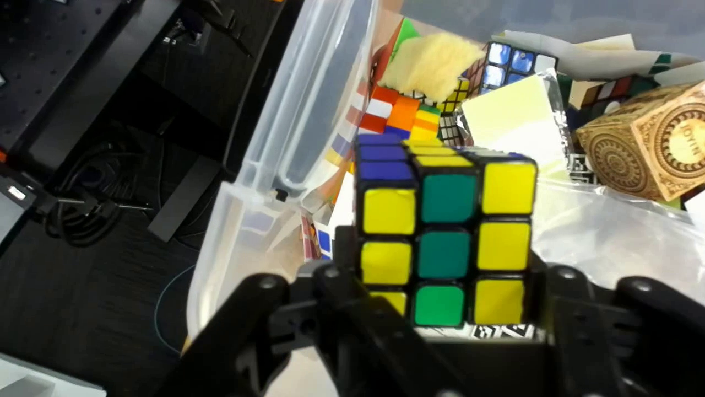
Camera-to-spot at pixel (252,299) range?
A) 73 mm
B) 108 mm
B) 108 mm

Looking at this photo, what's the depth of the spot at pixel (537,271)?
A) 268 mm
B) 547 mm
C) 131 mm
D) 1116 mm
C) 131 mm

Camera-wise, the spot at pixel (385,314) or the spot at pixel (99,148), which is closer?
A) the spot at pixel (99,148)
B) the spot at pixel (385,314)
B) the spot at pixel (385,314)

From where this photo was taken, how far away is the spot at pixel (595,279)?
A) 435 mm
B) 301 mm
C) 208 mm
B) 301 mm

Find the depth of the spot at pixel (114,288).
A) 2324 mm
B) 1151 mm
B) 1151 mm

